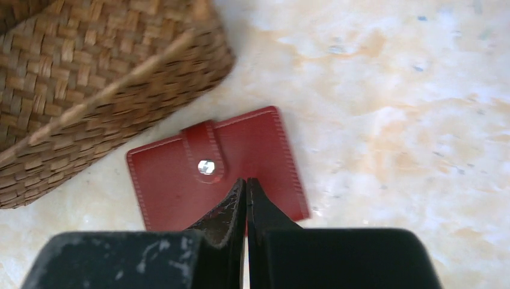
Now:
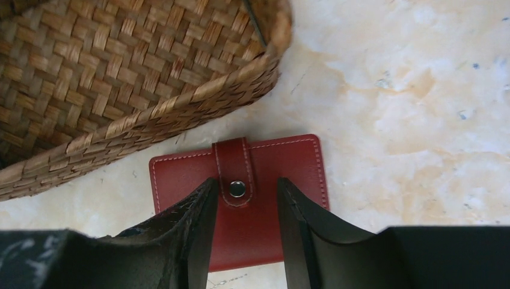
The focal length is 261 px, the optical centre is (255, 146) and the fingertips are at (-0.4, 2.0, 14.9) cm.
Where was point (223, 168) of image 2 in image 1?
[192, 149]
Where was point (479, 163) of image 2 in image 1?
[442, 111]
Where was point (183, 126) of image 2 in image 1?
[147, 116]
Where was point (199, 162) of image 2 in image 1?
[171, 148]
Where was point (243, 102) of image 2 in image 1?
[201, 86]
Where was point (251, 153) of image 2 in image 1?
[217, 133]
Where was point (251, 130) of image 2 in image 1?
[218, 114]
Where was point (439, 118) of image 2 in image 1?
[395, 73]
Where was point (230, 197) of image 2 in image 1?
[201, 176]
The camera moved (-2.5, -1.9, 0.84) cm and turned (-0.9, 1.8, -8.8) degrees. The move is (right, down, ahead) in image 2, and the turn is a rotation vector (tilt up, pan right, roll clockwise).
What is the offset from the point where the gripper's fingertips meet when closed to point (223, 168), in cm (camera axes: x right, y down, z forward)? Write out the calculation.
Same point in image 1: (192, 149)
Lens distortion: small
Corrected for the turn = (192, 149) rotated by (0.9, -1.8, 8.8) degrees = (184, 135)
Disparity in x = 184 - 223 = -39 px
Pixels from centre = 184 - 255 = -71 px
Depth = (focal length * move right - pixels from centre * move ahead) / disparity = (261 * (-2.5) - (-71) * 0.84) / (-39) = (-652.5 - (-59.64)) / (-39) = -592.86 / (-39) = 15.2 cm
Right of the camera = (x - centre x) * depth / focal length = (223 - 255) * 15.2 / 261 = -1.9 cm
Down from the camera = (y - centre y) * depth / focal length = (168 - 146) * 15.2 / 261 = 1.3 cm
From the fingertips = (right, down, depth) - fingertips = (-1.9, 1.3, 15.2) - (-0.4, 2.0, 14.9) = (-1.5, -0.7, 0.3) cm
Would the fingertips close on that exact spot? maybe
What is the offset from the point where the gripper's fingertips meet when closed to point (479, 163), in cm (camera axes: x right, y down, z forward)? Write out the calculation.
Same point in image 1: (442, 111)
Lens distortion: small
Corrected for the turn = (442, 111) rotated by (0.9, -1.8, 8.8) degrees = (433, 135)
Disparity in x = 433 - 479 = -46 px
Pixels from centre = 433 - 255 = 178 px
Depth = (focal length * move right - pixels from centre * move ahead) / disparity = (261 * (-2.5) - 178 * 0.84) / (-46) = (-652.5 - 149.52) / (-46) = -802.02 / (-46) = 17.4 cm
Right of the camera ~ 15.2 cm
Down from the camera ~ 1.2 cm
From the fingertips = (right, down, depth) - fingertips = (15.2, 1.2, 17.4) - (-0.4, 2.0, 14.9) = (15.6, -0.8, 2.5) cm
Would the fingertips close on that exact spot? no
